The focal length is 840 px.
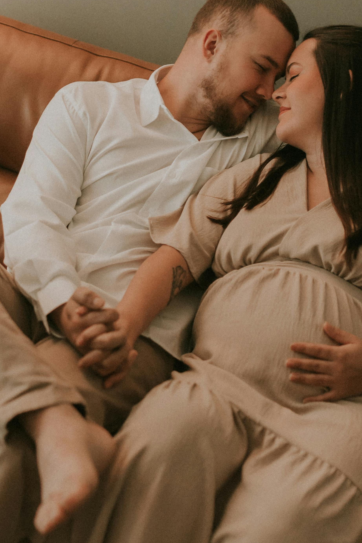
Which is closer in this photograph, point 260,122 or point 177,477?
point 177,477

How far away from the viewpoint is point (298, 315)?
1361 mm

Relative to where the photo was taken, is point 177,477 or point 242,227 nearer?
point 177,477

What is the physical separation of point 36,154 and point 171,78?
1.07 feet

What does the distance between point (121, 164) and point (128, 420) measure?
2.06ft

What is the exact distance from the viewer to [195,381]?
124 centimetres

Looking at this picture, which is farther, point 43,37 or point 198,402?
point 43,37

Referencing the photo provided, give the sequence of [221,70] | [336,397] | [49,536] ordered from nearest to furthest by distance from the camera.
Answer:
[49,536] < [336,397] < [221,70]

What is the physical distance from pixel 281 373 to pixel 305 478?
0.76 ft

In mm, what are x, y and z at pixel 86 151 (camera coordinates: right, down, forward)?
(-185, -231, 1640)

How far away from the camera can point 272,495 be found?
109 centimetres

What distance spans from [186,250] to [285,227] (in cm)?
18

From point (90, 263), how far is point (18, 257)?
154 mm

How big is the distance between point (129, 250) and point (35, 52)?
0.56m

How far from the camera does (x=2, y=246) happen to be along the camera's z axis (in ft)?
5.72

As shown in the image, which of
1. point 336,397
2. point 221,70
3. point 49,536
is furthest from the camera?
point 221,70

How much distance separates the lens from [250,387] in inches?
49.9

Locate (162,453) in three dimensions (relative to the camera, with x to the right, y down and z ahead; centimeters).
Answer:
(-2, 24, 108)

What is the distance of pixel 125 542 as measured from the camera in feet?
3.44

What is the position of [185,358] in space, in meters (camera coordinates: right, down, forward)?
(0.01, 0.14, 1.38)

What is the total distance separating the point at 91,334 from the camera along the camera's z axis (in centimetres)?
127

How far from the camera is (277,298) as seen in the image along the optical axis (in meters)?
1.39

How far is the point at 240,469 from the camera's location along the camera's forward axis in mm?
1180
